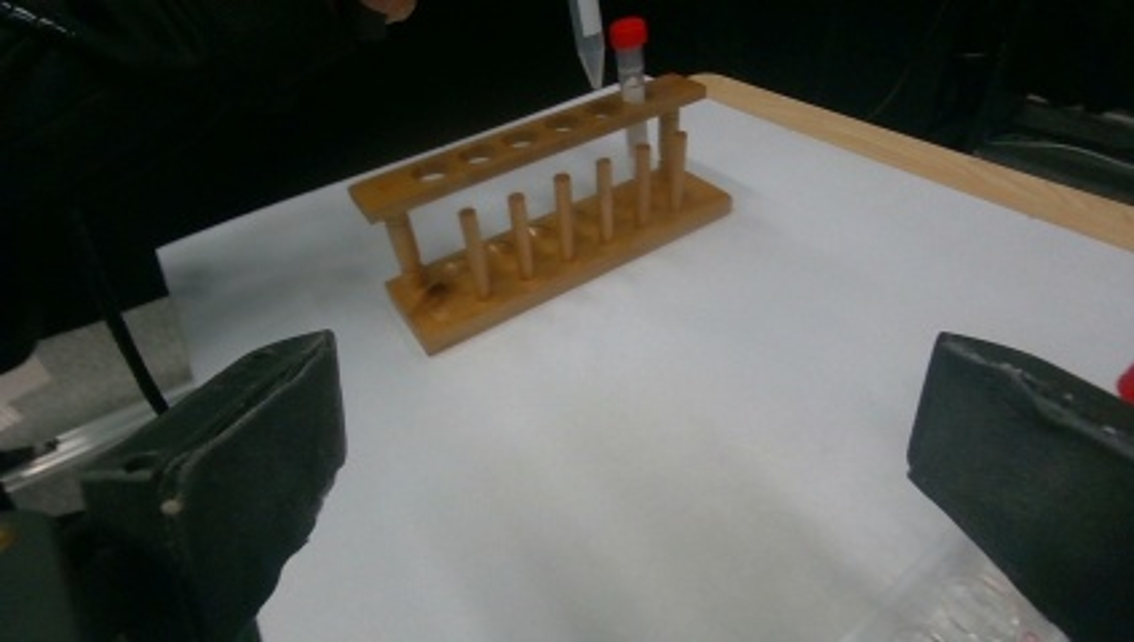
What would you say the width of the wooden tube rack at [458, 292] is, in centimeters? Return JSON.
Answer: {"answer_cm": 10.4}
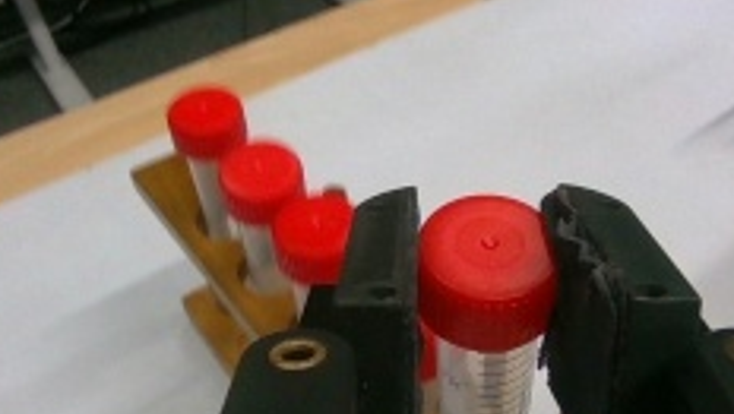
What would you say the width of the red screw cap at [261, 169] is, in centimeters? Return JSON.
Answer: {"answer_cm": 2.0}
